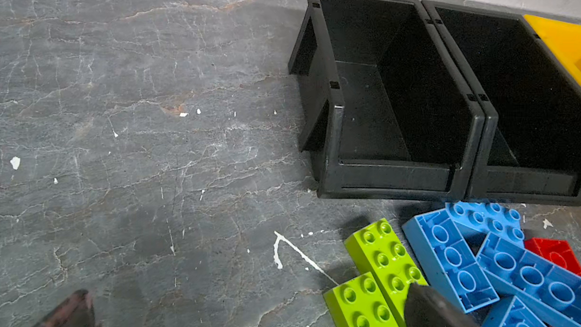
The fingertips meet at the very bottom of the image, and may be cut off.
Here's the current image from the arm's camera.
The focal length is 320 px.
If the hand keeps moving straight where it points, how far until the fingertips are level with the green brick seen at (360, 312)?

2.9 inches

what's the side-to-side gap from the fingers to the red lego seen at (556, 251)

9.9 inches to the right

If you want to line up with the green brick seen at (360, 312), is it a left or a right move?

right

how much further does the gripper need to advance to be level with the red lego seen at (556, 251)

5.1 inches

